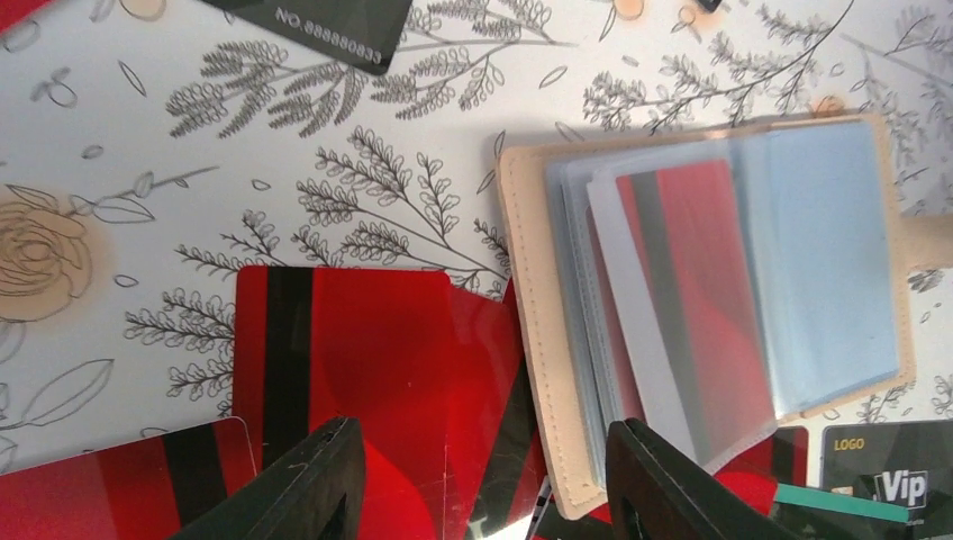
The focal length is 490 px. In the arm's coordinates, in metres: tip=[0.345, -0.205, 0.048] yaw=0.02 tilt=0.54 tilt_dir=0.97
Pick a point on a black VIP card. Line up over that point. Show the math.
Black VIP card: pixel (352, 28)
Where the gripper would land: (440, 395)
Offset right in the image ≈ -0.022 m
Offset up in the image ≈ 0.098 m
Image right, in the arm's axes = (cos(yaw), sin(yaw)) = (cos(0.02), sin(0.02)) = (1.000, 0.020)
Image up, in the arm's axes = (-sin(yaw), cos(yaw)) = (-0.020, 1.000)
Move = offset right × image right + offset up × image up = -0.022 × (1.000, 0.020) + 0.098 × (-0.020, 1.000) = (-0.024, 0.098) m
Goal = tip + move = (0.345, -0.205) + (-0.024, 0.098) = (0.321, -0.107) m
Distance to move = √((-0.024)² + 0.098²) = 0.101 m
Lined up before moving (within 0.02 m)? 0.101 ≥ 0.02, so no
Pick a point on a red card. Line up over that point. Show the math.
Red card: pixel (375, 345)
Where the gripper would land: (440, 395)
Offset right in the image ≈ -0.017 m
Offset up in the image ≈ 0.014 m
Image right, in the arm's axes = (cos(yaw), sin(yaw)) = (cos(0.02), sin(0.02)) = (1.000, 0.020)
Image up, in the arm's axes = (-sin(yaw), cos(yaw)) = (-0.020, 1.000)
Move = offset right × image right + offset up × image up = -0.017 × (1.000, 0.020) + 0.014 × (-0.020, 1.000) = (-0.017, 0.014) m
Goal = tip + move = (0.345, -0.205) + (-0.017, 0.014) = (0.328, -0.191) m
Distance to move = √((-0.017)² + 0.014²) = 0.022 m
Lined up before moving (within 0.02 m)? 0.022 ≥ 0.02, so no
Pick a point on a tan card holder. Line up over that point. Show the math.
Tan card holder: pixel (922, 235)
Where the gripper would land: (440, 395)
Offset right in the image ≈ 0.197 m
Offset up in the image ≈ 0.045 m
Image right, in the arm's axes = (cos(yaw), sin(yaw)) = (cos(0.02), sin(0.02)) = (1.000, 0.020)
Image up, in the arm's axes = (-sin(yaw), cos(yaw)) = (-0.020, 1.000)
Move = offset right × image right + offset up × image up = 0.197 × (1.000, 0.020) + 0.045 × (-0.020, 1.000) = (0.196, 0.049) m
Goal = tip + move = (0.345, -0.205) + (0.196, 0.049) = (0.541, -0.156) m
Distance to move = √(0.196² + 0.049²) = 0.202 m
Lined up before moving (within 0.02 m)? 0.202 ≥ 0.02, so no
